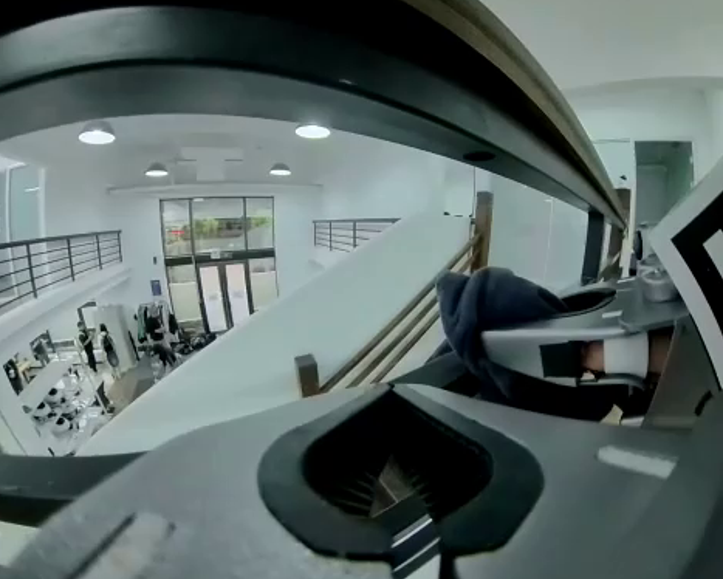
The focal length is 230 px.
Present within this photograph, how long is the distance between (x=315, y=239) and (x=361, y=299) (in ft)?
20.679

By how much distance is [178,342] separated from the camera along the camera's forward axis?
615.0 centimetres

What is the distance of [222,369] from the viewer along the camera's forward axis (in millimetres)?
1447

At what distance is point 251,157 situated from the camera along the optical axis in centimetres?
537.4

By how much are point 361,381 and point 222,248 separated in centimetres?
668.5

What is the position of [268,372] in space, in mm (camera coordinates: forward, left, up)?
(1598, 664, -592)

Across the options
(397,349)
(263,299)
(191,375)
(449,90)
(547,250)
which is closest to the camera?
(449,90)

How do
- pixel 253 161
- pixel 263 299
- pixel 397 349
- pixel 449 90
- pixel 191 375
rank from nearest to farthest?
1. pixel 449 90
2. pixel 191 375
3. pixel 397 349
4. pixel 253 161
5. pixel 263 299

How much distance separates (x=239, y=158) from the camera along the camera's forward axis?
184.87 inches

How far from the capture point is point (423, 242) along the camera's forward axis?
1993 millimetres

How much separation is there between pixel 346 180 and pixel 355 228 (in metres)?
1.346

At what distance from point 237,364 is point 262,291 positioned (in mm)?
6550

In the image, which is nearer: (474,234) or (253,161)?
(474,234)

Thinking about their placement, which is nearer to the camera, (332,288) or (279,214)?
(332,288)

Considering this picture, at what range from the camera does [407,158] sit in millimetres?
3343

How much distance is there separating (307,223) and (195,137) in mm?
4096

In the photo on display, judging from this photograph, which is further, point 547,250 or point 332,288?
point 547,250

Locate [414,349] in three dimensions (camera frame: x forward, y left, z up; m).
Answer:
(2.150, -0.490, -0.570)

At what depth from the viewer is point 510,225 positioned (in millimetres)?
3600

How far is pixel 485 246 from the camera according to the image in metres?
2.274

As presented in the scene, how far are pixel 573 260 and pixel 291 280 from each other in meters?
7.501

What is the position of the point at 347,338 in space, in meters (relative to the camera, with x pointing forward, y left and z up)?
(1.832, 0.112, -0.384)

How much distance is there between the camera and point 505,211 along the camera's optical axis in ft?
11.916
